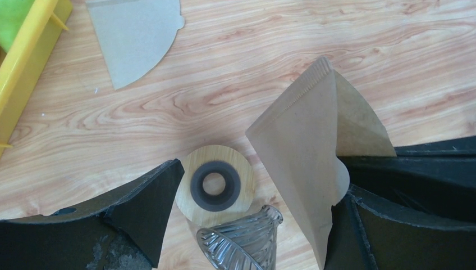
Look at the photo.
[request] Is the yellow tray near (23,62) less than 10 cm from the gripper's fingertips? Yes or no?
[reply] No.
